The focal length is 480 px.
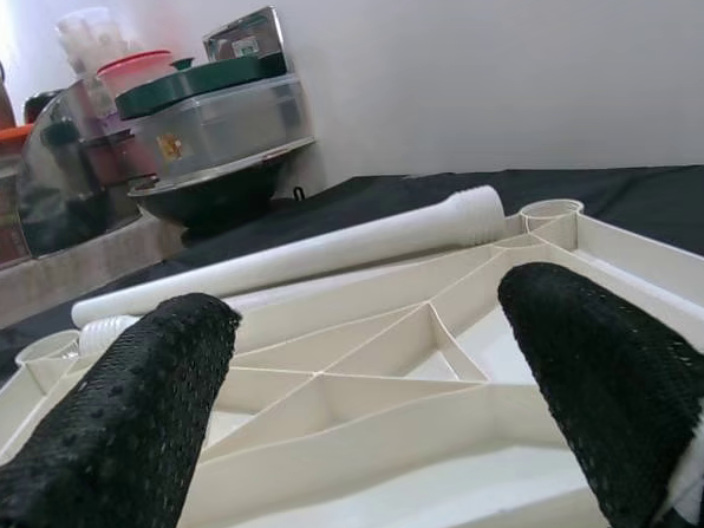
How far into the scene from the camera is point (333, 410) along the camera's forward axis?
256 mm

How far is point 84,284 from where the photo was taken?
1.03 m

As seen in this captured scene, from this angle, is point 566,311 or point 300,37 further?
point 300,37

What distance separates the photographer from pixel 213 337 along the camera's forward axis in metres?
0.09

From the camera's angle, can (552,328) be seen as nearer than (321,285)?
Yes

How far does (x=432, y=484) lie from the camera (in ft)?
0.65

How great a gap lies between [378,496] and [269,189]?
33.76 inches

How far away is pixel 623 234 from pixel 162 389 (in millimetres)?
350

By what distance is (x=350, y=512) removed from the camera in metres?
0.20

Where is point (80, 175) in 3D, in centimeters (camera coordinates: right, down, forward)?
(-61.8, -20.2, 108.0)

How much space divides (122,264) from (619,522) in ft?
3.78

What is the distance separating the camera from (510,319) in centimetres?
9.9

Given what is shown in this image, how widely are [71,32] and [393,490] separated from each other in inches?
60.15

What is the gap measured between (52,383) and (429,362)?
0.30 metres

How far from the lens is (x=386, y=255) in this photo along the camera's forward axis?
1.441 feet

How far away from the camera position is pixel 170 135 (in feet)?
3.05

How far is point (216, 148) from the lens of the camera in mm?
896

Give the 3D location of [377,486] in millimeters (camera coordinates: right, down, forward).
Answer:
(11, 95, 204)

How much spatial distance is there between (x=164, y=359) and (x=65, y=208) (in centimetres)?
114.3

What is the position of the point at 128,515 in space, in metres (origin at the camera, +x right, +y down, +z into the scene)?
(-0.028, 0.032, 0.060)

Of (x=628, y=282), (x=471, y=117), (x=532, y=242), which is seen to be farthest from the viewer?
(x=471, y=117)

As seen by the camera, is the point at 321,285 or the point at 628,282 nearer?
the point at 628,282

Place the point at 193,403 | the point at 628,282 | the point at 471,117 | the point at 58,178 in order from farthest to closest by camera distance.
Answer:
the point at 58,178 > the point at 471,117 > the point at 628,282 > the point at 193,403
